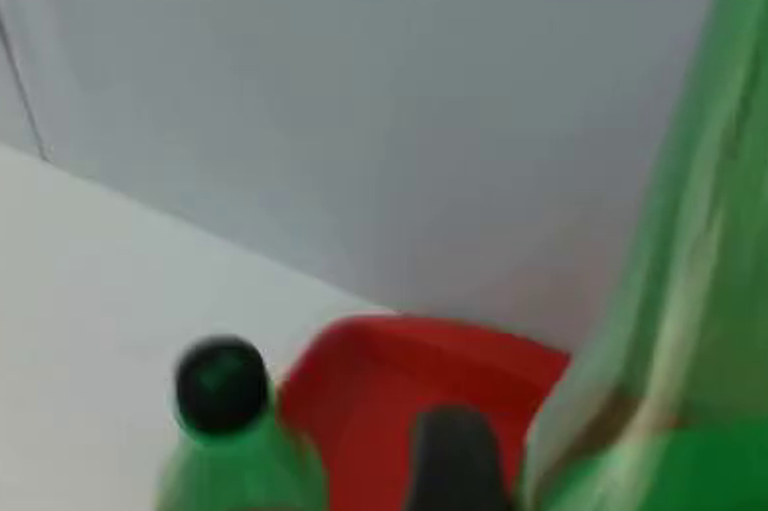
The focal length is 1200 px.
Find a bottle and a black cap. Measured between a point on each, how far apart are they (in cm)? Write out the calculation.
Bottle: at (239, 502), depth ~ 40.5 cm
Black cap: at (224, 379), depth ~ 36.8 cm
Gap in the image plane ~ 4.7 cm
Depth gap = 40.5 - 36.8 = 3.7 cm
Straight-line distance = sqrt(gap in the image plane**2 + depth gap**2) = sqrt(4.7**2 + 3.7**2) = 6.0 cm
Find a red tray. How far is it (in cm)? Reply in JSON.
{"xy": [372, 373], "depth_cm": 63.9}
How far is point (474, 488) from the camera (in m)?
0.10
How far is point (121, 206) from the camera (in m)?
0.73
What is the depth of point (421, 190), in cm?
58.4
